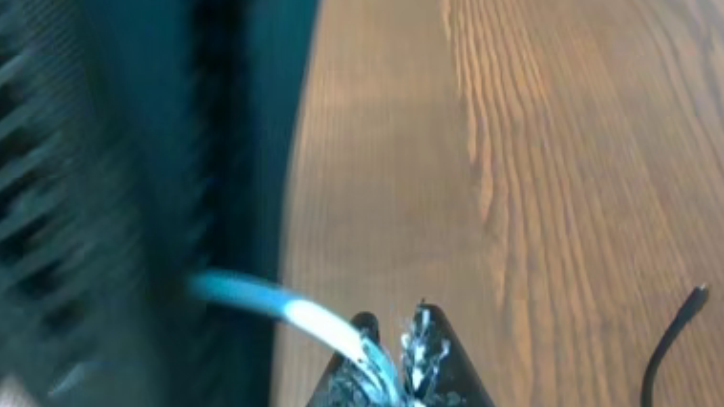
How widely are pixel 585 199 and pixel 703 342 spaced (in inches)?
5.30

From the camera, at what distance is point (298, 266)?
49.9cm

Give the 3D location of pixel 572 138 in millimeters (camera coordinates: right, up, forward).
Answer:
(185, 57, 535)

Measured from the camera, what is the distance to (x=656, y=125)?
0.53 metres

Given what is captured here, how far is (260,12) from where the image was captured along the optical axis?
7.5cm

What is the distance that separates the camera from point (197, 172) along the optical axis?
72 mm

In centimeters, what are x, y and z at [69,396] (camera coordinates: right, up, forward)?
(-3.2, -2.1, 7.1)

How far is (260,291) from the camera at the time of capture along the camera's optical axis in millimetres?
76

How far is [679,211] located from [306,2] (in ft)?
1.56

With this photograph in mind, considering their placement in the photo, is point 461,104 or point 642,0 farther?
point 642,0

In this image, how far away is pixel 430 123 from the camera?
564 millimetres

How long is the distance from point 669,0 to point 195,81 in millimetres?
675

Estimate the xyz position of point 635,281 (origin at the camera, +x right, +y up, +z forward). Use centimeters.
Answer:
(20.1, -5.7, 45.4)

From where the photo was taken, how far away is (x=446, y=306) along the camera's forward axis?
1.519 ft

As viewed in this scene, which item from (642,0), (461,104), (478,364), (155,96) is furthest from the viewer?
(642,0)

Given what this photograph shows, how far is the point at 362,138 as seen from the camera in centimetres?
56.4

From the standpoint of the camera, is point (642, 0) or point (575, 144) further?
point (642, 0)

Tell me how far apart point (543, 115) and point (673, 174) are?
120mm

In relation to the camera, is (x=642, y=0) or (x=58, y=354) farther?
(x=642, y=0)

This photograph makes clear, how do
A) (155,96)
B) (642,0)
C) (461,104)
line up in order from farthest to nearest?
(642,0), (461,104), (155,96)

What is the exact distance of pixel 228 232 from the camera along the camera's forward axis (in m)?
0.08

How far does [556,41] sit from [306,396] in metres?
0.41

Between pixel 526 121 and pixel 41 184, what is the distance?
0.52m
